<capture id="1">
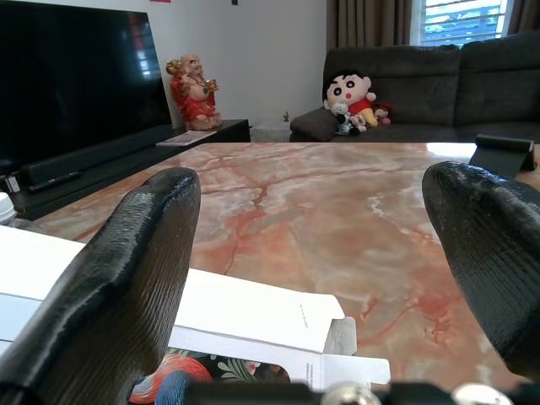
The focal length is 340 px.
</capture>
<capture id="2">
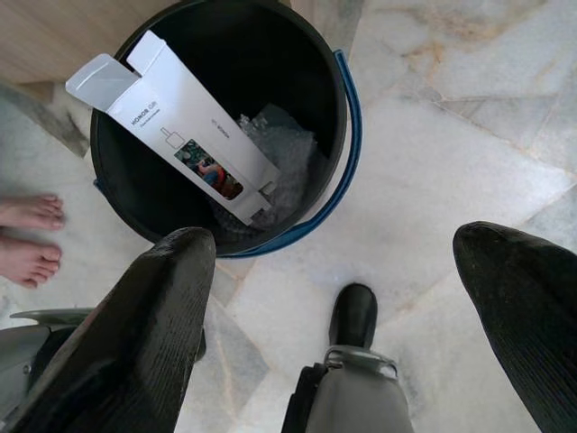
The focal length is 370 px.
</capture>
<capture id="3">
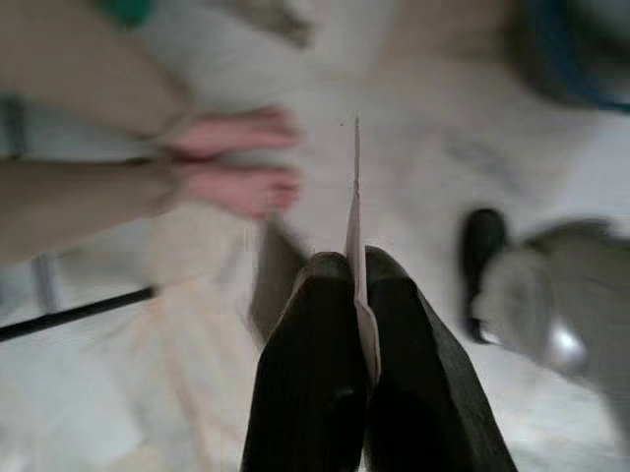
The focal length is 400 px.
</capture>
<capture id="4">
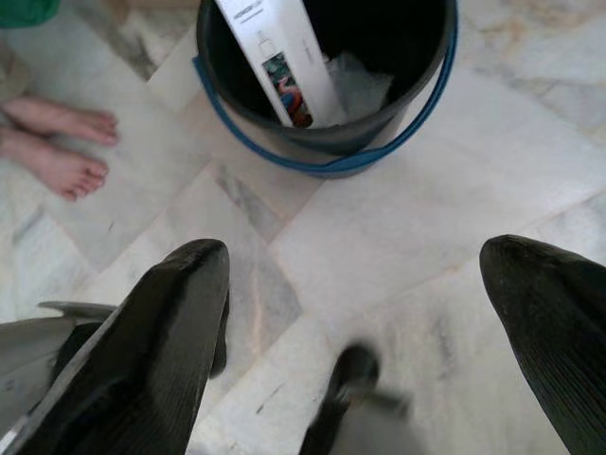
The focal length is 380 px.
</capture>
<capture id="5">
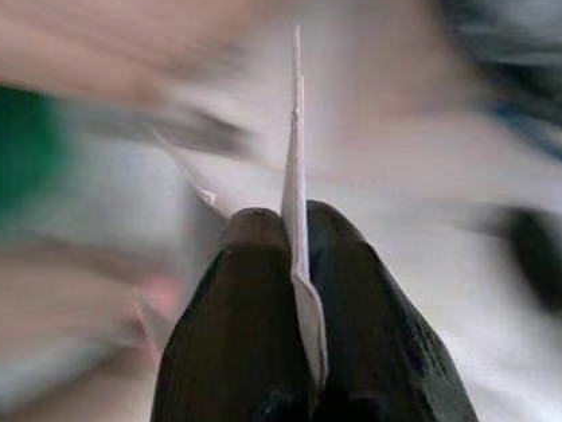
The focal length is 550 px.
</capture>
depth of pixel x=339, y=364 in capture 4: 61.9 cm.
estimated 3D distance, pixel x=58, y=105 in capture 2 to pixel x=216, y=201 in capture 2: 46.1 cm.
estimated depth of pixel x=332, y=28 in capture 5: 74.7 cm.
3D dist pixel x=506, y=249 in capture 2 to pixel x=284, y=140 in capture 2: 53.3 cm.
